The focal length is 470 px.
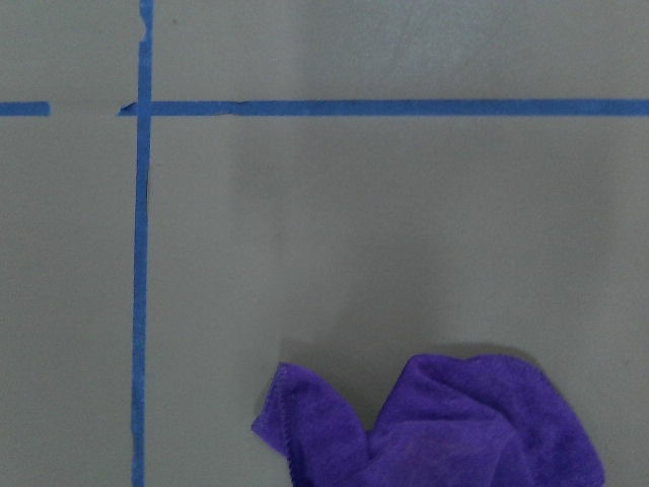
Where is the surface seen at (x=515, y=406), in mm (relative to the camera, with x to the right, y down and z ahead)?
(112, 97, 276)

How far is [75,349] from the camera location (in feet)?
1.09

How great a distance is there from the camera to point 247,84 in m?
0.30

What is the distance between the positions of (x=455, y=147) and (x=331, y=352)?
15.1cm

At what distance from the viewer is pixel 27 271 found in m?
0.34

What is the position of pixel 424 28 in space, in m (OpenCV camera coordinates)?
(0.060, -0.130, 0.286)

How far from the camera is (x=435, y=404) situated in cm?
27.2

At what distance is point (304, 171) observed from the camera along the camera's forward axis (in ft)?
0.99

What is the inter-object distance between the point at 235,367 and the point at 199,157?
14.2cm

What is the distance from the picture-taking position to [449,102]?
0.28 m

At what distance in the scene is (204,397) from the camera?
0.32m

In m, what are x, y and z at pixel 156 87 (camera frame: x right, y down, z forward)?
(-0.113, -0.104, 0.315)

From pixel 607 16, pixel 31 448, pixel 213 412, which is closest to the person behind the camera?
pixel 607 16

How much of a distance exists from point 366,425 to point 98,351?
19.2cm

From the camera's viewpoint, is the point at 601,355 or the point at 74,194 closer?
the point at 601,355

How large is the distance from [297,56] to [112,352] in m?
0.24

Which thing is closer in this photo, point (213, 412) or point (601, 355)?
point (601, 355)

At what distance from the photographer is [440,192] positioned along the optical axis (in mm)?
288

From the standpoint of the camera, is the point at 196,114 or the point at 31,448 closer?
the point at 196,114

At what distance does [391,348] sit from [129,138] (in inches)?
8.84

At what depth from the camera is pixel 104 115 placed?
32.1cm

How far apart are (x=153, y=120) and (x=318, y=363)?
0.20m

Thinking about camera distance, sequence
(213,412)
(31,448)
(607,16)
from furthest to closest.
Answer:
(31,448), (213,412), (607,16)
